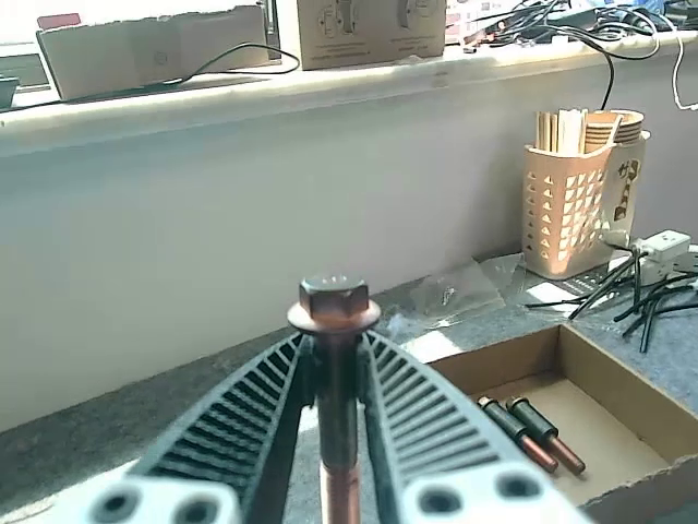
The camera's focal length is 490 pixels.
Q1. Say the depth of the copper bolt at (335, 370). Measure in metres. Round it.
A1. Estimated at 0.11 m.

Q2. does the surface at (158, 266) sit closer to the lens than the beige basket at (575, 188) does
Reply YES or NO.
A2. YES

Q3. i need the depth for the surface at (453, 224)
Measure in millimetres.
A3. It's 675 mm away.

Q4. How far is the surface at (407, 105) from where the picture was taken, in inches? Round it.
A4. I'd say 23 in.

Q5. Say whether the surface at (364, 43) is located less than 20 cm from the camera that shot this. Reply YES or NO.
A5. NO

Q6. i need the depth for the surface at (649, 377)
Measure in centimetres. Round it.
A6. 45 cm, roughly.

